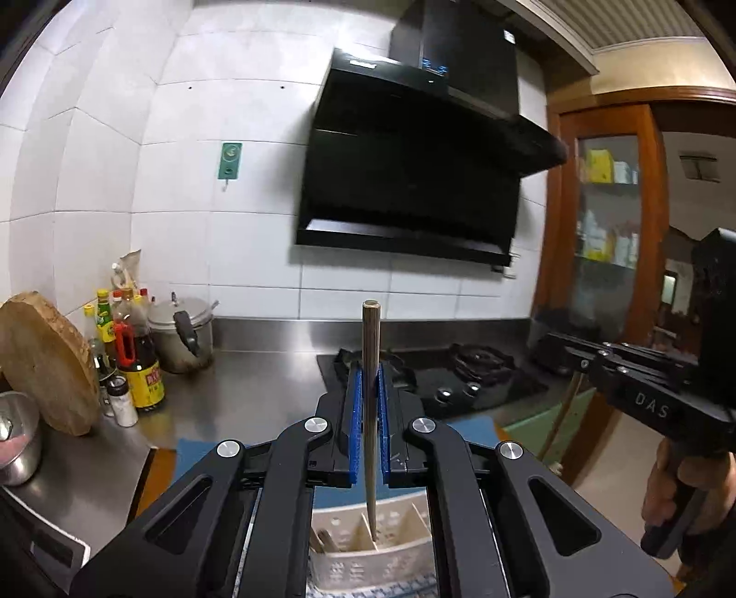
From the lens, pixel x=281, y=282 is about 93 centimeters away.
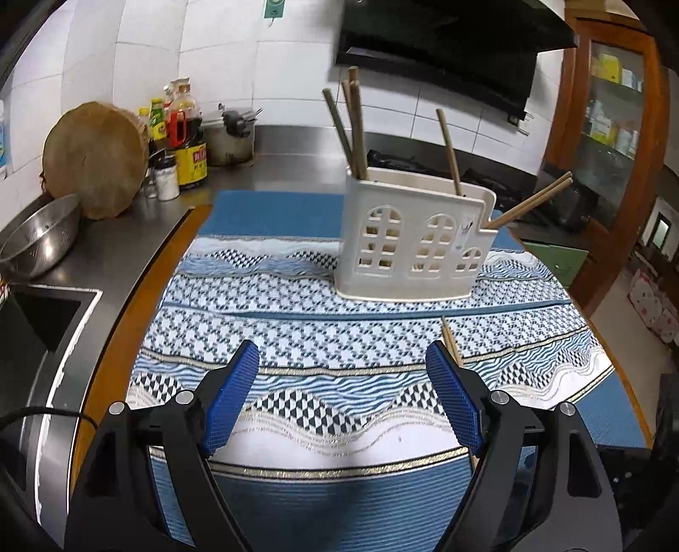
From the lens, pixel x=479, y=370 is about 25 centimeters away.
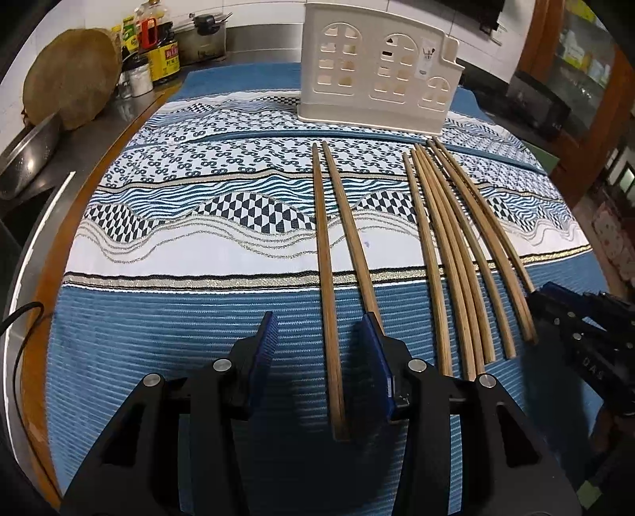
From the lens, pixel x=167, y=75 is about 43 centimeters away.
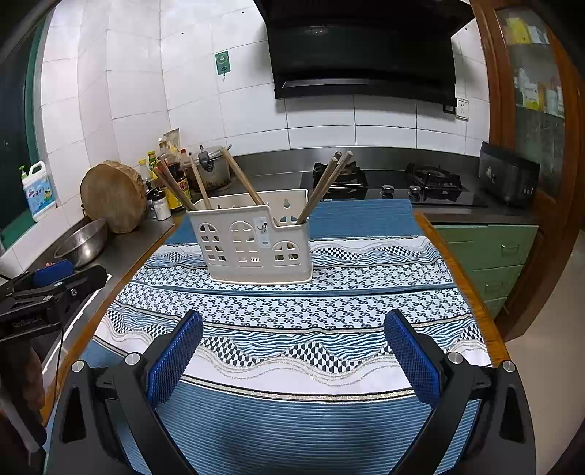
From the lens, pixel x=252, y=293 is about 37 centimeters away.
